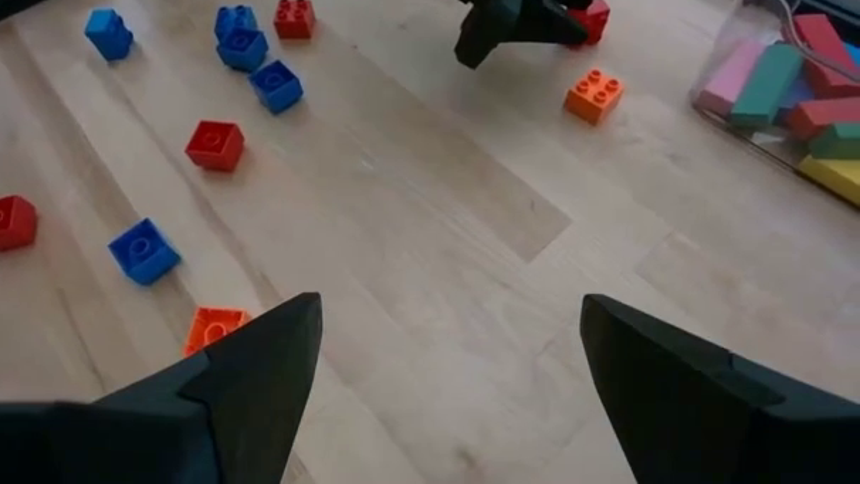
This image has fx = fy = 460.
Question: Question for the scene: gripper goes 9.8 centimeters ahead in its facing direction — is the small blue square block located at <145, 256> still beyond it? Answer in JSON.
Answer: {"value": true}

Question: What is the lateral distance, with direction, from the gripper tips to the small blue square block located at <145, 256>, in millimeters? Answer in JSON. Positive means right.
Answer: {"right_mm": -191}

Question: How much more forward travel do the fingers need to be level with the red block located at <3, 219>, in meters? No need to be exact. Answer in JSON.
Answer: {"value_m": 0.22}

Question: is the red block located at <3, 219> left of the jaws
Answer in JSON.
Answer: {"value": true}

